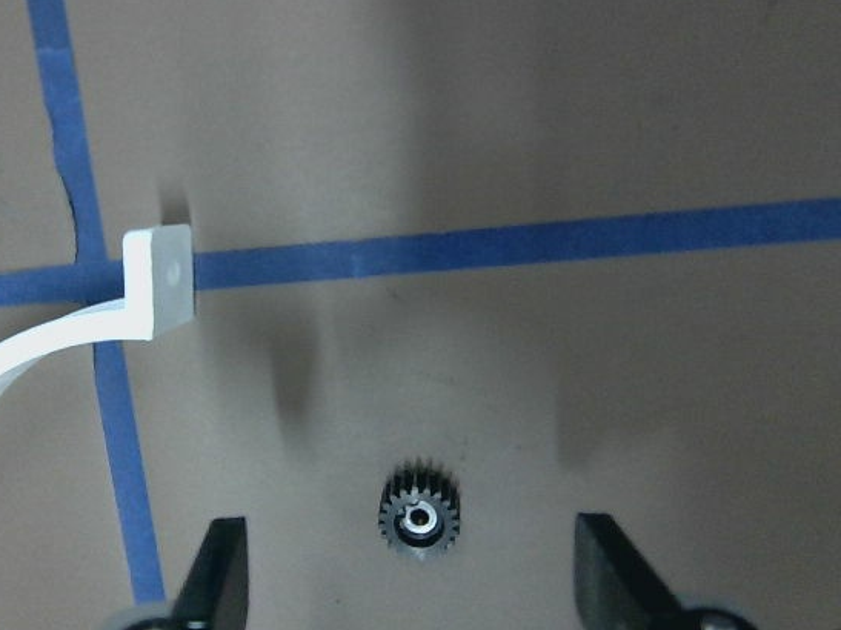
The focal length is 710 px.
<question>How far should I advance the hand so its fingertips are level with the small black toothed bearing gear (m)?</question>
<answer>About 0.029 m</answer>
<question>If I wanted my jaws lined up with the small black toothed bearing gear, how far would I slide sideways (m)?</question>
<answer>Right by 0.005 m</answer>
